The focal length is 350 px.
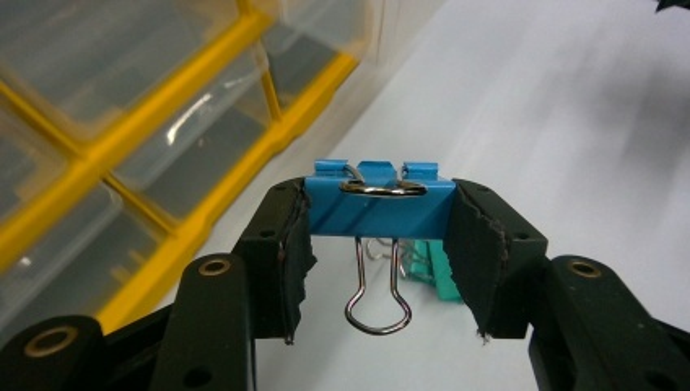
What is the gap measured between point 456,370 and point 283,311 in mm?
200

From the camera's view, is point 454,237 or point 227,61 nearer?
point 454,237

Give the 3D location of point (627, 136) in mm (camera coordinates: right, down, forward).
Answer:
(253, -54, 314)

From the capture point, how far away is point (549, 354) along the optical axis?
0.201 ft

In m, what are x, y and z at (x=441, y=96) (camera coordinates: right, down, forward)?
(0.092, -0.095, 0.337)

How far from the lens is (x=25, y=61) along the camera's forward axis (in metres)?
0.130

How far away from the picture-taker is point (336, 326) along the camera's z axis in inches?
9.52

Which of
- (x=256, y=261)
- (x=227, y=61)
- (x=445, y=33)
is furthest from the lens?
(x=445, y=33)

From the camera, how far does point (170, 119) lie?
189 millimetres

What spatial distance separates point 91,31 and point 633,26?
494mm

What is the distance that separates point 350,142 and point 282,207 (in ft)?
0.773

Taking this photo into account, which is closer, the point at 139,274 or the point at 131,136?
the point at 131,136

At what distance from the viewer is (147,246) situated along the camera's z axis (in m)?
0.232

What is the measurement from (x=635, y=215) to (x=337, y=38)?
0.887 ft

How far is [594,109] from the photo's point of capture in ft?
1.076

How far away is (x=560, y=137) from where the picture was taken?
0.314 metres

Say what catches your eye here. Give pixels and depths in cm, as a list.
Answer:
- blue binder clip [378, 209]: 9.3 cm

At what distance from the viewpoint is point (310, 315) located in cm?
24.5
